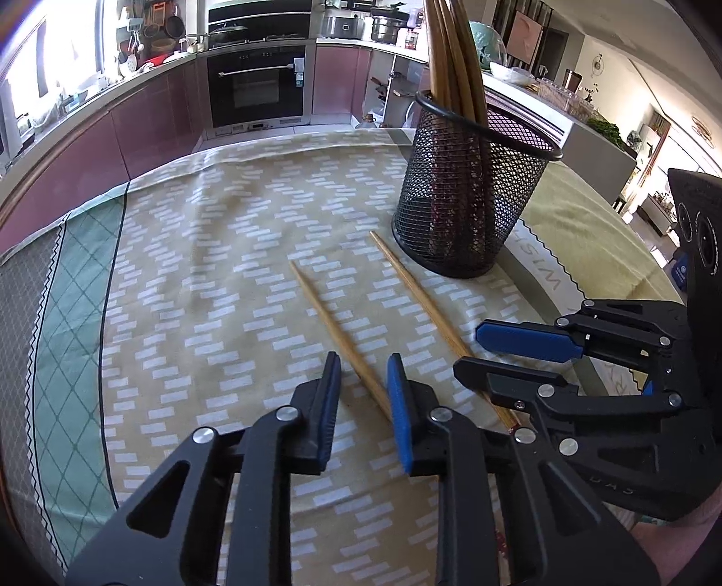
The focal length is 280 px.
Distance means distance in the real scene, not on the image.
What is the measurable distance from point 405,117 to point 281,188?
5.025 ft

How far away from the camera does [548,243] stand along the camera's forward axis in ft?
0.697

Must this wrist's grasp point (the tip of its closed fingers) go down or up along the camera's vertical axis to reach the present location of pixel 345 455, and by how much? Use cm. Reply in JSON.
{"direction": "down", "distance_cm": 3.5}

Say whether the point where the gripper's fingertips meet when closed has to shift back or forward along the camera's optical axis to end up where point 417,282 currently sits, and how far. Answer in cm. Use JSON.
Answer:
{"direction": "forward", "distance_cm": 3.3}

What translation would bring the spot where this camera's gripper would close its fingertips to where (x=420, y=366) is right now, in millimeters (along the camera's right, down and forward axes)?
(29, 2, 1)

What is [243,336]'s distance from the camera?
0.128m

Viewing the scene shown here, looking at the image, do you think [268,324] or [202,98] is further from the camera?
[202,98]

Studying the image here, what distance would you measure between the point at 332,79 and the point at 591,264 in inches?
88.94

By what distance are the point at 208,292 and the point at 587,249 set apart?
0.340m

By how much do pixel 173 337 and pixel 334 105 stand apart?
93.38 inches

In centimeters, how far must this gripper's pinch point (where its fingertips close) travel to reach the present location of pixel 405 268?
6.7

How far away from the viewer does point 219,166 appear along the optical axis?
0.646ft

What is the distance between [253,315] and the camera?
5.36 inches

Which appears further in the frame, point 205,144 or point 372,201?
point 205,144

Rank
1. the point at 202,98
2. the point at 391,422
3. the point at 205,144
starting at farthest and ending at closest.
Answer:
1. the point at 205,144
2. the point at 202,98
3. the point at 391,422

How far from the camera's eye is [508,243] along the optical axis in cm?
20.0

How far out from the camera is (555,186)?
0.295 m

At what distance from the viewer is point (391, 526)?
0.277 feet

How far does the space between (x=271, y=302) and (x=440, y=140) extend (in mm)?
120

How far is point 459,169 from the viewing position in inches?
4.75

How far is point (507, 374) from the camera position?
0.346ft

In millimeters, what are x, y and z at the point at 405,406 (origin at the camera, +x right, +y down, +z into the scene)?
(14, 37, 83)

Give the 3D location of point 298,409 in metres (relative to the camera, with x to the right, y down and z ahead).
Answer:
(-0.019, 0.036, 0.077)

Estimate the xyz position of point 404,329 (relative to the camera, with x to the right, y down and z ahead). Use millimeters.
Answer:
(22, 20, 144)

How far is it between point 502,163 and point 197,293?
0.173 meters

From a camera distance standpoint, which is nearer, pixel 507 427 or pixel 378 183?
pixel 507 427

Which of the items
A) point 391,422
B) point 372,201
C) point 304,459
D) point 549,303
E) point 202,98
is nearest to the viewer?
point 304,459
